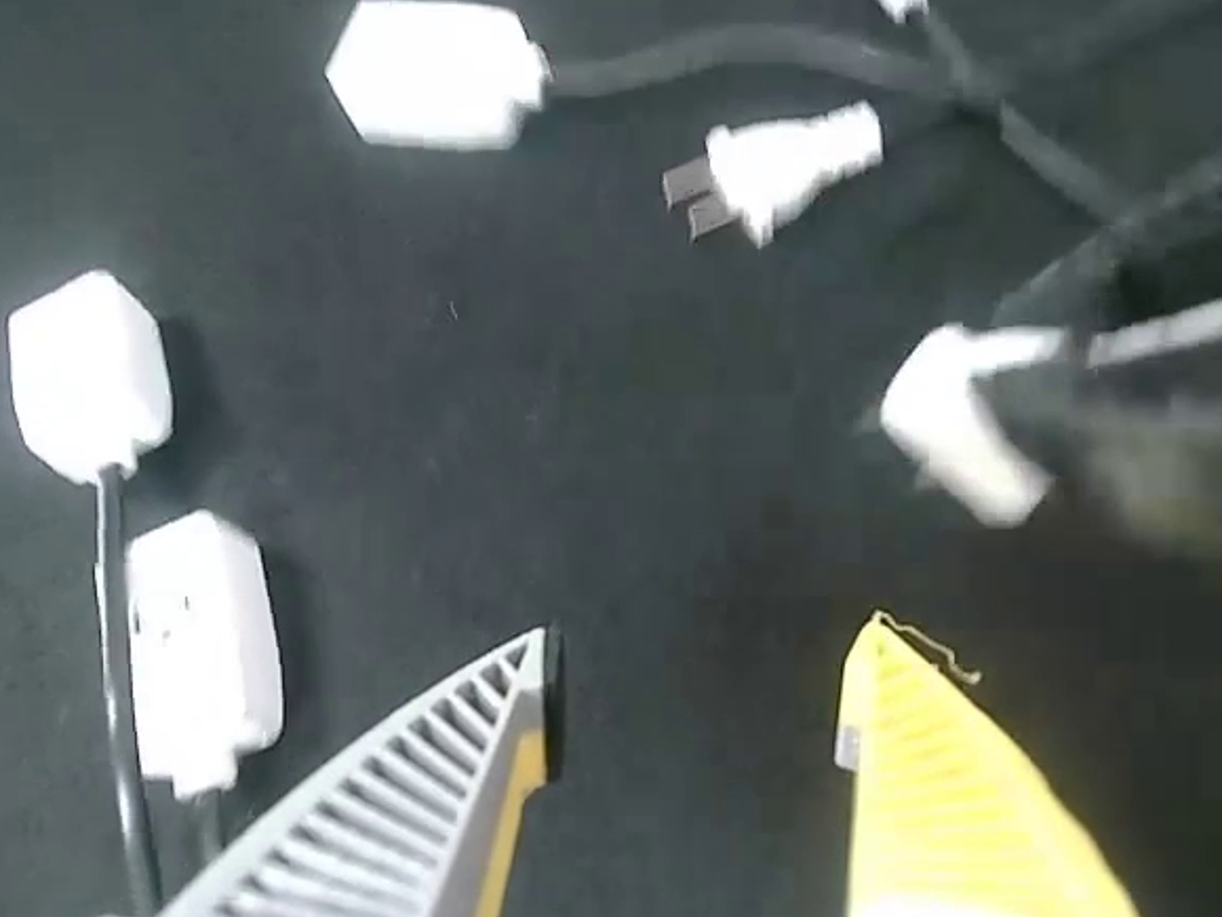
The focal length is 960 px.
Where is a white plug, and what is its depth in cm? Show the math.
Pixel: (201, 622)
Edge pixels: (197, 513), (213, 789)
Size in pixels = √((213 − 197)² + (789 − 513)²) = 276 px
Real size ≈ 5.8 cm
Depth = focal length × real size / size in pixels = 960 × 5.8 / 276 = 20.2 cm
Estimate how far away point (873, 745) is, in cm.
10.2
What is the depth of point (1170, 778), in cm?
17.3
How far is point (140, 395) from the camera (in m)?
0.230
